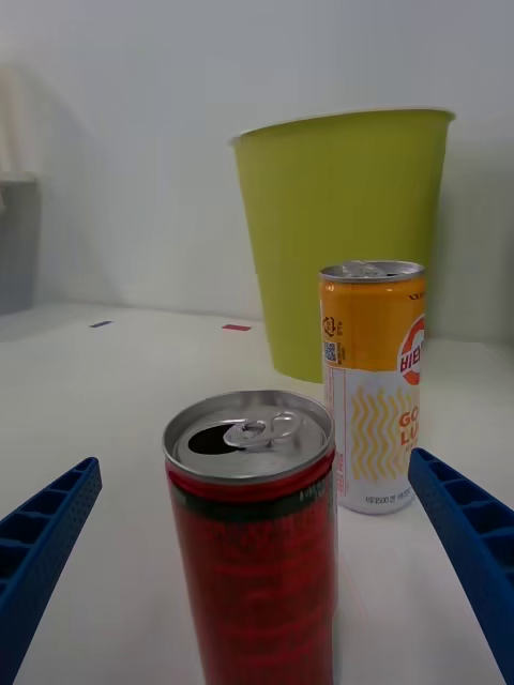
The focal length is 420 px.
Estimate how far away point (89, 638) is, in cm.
17.8
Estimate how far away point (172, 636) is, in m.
0.176
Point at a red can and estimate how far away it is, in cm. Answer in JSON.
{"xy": [254, 534], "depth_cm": 10.8}
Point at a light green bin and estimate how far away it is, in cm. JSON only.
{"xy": [342, 224], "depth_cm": 33.9}
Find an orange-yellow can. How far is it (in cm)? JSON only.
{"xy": [373, 385], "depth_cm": 20.4}
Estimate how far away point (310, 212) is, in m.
0.342
